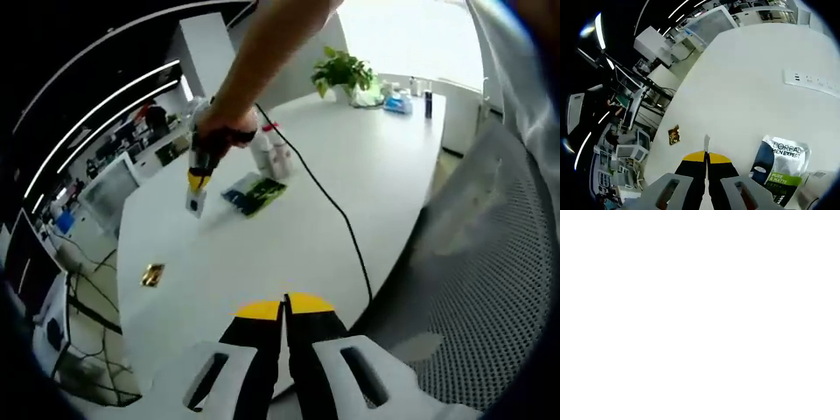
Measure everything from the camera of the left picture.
Depth reading at the surface at [289, 82]? Give it in centimetres. Reply in plain English. 254.7 cm or so.
Checking: how far is the sachet at [255, 194] from my camera right now? Give it in centimetres. Reply in plain English. The sachet at [255, 194] sits about 42.7 cm away.
Let me know the depth of the bottles at [269, 150]. Give it in centimetres. Reply in plain English. Around 41.2 cm.
The surface at [280, 165] is further than the surface at [320, 251] by how much? Give it in centimetres. Reply in plain English. Approximately 16.0 cm.
Which of these two is further from the camera: the surface at [386, 338], the surface at [177, 97]? Reply in plain English. The surface at [177, 97] sits farther back.
Of the surface at [182, 317] and the surface at [423, 298], which sits deeper in the scene? Reply in plain English. The surface at [182, 317] is further away.
